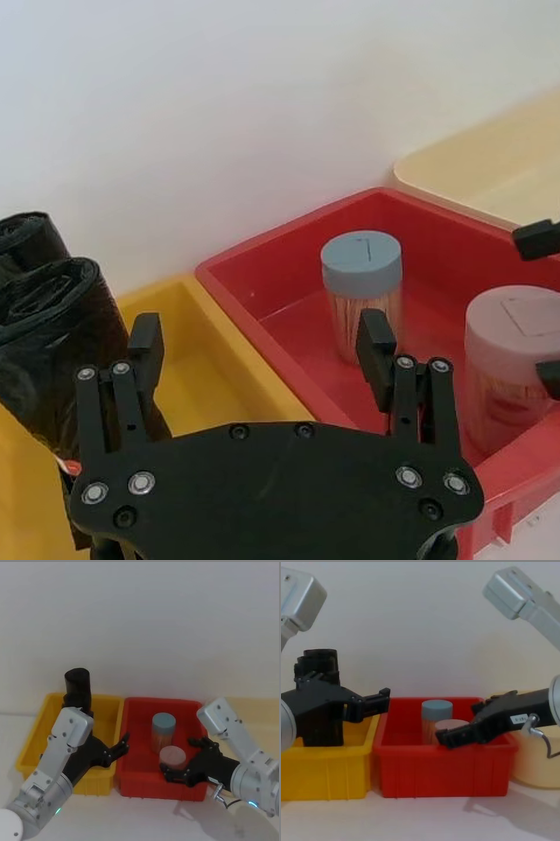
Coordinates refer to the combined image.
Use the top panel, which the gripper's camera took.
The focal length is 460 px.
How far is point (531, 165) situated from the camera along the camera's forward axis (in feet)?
1.742

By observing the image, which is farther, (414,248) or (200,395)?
(414,248)

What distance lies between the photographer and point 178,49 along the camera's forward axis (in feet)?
0.984

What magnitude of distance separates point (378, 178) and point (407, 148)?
42mm

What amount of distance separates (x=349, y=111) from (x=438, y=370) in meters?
0.300

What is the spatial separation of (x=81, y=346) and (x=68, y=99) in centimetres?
18.6

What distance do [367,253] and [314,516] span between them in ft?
0.735

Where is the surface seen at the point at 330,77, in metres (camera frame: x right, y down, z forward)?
(0.040, -0.162, 0.371)

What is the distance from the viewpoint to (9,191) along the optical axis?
27.6 centimetres

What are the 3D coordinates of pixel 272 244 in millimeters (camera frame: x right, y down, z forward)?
(-7, -29, 377)

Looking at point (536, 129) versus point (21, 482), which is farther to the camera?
point (536, 129)

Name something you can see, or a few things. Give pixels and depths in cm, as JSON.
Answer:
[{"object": "black rolled-plastic garbage bag", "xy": [38, 338], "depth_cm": 14.8}]

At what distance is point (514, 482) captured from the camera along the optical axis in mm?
171

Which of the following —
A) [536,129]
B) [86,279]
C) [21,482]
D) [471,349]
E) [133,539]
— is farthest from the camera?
[536,129]

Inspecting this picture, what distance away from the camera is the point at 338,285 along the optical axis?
301 mm

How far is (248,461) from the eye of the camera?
0.104 m

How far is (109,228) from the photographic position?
317mm

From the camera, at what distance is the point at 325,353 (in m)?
0.351
